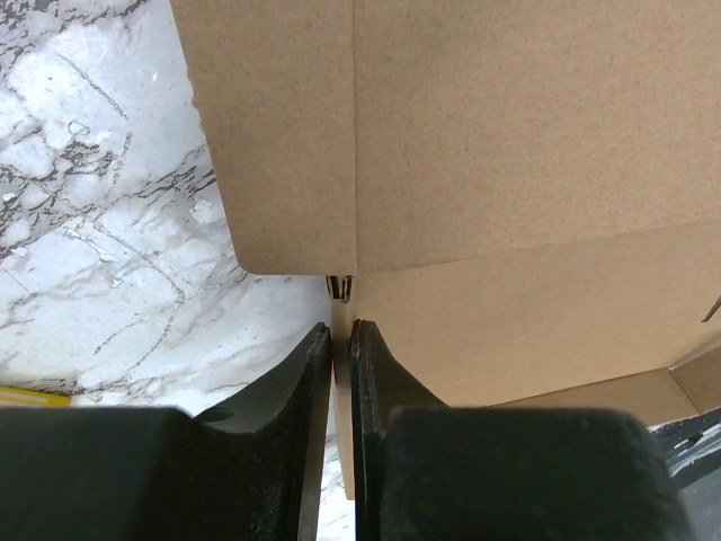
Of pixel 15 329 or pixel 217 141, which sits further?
pixel 15 329

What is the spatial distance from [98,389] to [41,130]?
0.10m

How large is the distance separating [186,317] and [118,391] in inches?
1.71

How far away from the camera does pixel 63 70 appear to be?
0.11 metres

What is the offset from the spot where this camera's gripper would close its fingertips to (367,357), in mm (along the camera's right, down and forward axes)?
(8, 1, -43)

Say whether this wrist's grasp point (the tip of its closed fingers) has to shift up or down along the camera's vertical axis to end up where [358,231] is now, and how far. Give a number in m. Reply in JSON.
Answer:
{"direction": "up", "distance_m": 0.029}

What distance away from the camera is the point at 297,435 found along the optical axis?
0.08m

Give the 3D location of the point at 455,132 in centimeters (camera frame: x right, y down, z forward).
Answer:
(1.9, -3.1, 9.4)

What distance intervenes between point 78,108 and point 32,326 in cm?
7.6

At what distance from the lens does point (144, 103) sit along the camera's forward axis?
0.12m

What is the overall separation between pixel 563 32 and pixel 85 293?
155mm

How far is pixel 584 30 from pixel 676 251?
0.439 ft

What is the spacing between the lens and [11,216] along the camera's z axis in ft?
0.42

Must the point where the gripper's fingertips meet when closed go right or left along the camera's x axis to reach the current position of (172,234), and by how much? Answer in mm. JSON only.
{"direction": "left", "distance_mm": 55}

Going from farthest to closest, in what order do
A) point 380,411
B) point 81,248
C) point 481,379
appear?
point 481,379 → point 81,248 → point 380,411

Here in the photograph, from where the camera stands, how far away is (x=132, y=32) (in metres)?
0.11

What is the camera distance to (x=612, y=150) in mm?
104

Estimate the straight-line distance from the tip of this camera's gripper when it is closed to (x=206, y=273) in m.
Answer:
0.05

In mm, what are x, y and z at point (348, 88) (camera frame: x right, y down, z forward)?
(-3, -35, 83)

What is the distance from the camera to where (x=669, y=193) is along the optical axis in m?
0.11

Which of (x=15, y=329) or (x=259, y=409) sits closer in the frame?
(x=259, y=409)

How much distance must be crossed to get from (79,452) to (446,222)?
8.9 cm

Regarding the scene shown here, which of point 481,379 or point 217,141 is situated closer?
point 217,141

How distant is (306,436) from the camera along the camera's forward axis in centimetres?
9.1

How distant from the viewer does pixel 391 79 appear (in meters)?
0.08

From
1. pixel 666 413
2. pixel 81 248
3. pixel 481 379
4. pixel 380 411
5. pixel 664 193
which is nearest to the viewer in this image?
pixel 380 411

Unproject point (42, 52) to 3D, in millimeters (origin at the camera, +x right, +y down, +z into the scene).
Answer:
(-81, -56, 110)
